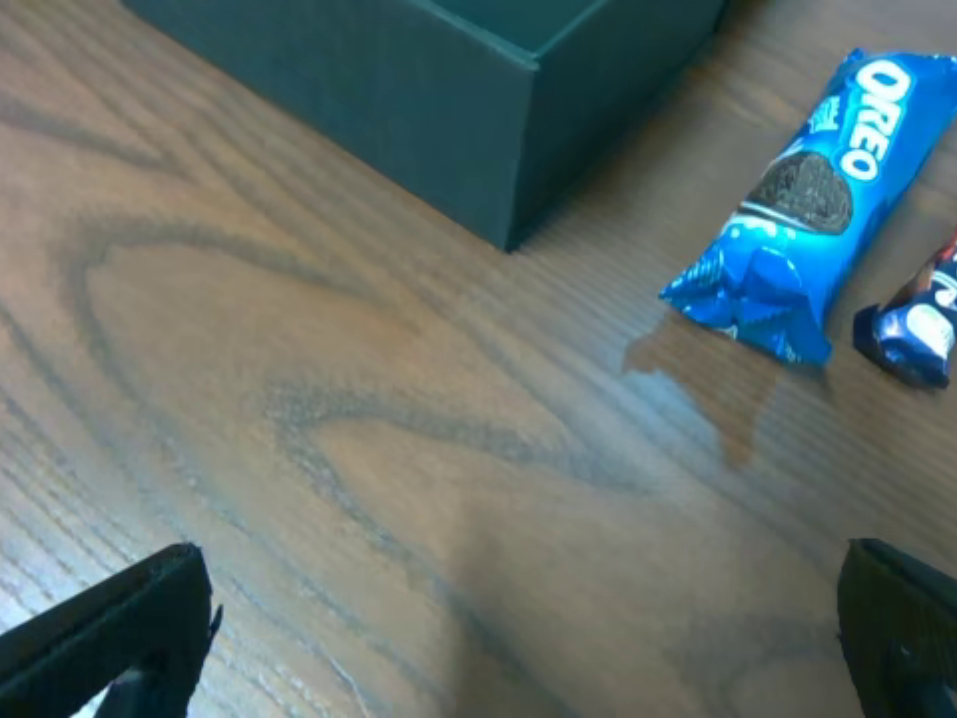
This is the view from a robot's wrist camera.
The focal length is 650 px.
Operator: Would pushing the blue Oreo pack toward the gripper mean moving it leftward in the camera's view? Return JSON.
Robot: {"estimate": "yes"}
Operator: If this photo were placed immediately to the right of another photo, would the blue Oreo pack be closer to the join than to this photo's outer edge? Return JSON.
Robot: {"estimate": "no"}
